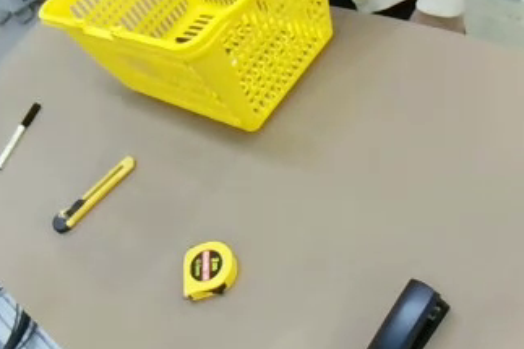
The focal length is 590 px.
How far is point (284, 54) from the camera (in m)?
0.695
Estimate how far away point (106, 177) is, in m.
0.797
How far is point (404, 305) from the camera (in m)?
0.496
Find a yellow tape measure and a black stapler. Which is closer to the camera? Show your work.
Yellow tape measure: pixel (210, 270), depth ~ 62.9 cm
Black stapler: pixel (399, 340), depth ~ 48.8 cm
Comparison: 48.8 < 62.9
Answer: black stapler
